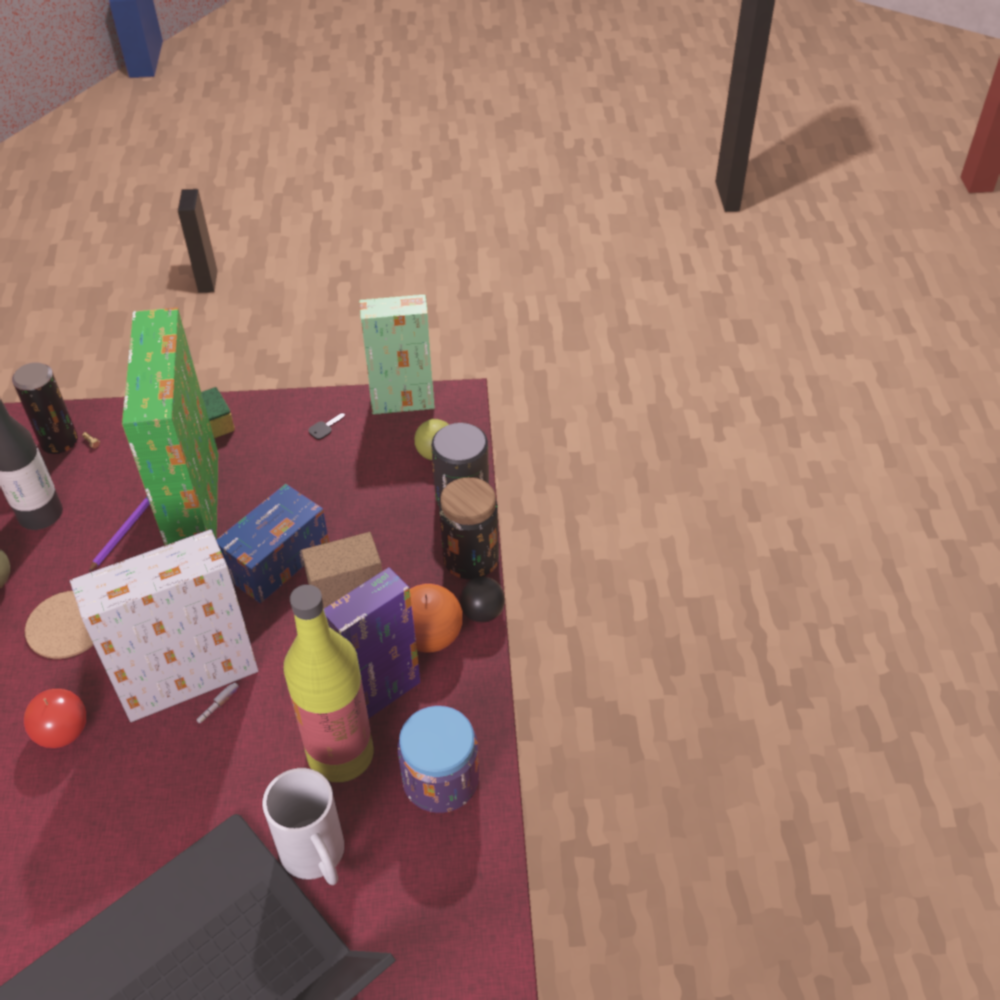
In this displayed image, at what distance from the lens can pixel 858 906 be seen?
2152 mm

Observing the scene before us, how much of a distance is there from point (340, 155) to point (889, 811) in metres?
2.53

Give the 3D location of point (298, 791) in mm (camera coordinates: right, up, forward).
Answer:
(-214, -309, 1272)

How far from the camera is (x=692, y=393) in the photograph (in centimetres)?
302.0

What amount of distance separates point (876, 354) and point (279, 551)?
2.09 meters

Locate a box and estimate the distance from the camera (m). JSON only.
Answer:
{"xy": [170, 427], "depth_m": 1.372}

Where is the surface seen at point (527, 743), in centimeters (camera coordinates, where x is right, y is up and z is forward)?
(5.5, -48.3, 237.4)

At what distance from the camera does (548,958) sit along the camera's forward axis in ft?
6.88

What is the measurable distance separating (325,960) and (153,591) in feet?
1.38

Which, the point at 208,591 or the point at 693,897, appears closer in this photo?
the point at 208,591

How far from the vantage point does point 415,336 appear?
1640 mm

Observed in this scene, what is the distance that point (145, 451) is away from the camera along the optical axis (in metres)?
1.40

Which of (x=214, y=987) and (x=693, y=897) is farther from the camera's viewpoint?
(x=693, y=897)

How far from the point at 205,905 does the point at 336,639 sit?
0.32 meters

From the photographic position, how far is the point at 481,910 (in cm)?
125.8

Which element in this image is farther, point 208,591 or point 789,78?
point 789,78

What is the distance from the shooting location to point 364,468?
1.67 meters

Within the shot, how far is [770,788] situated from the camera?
230.5 centimetres
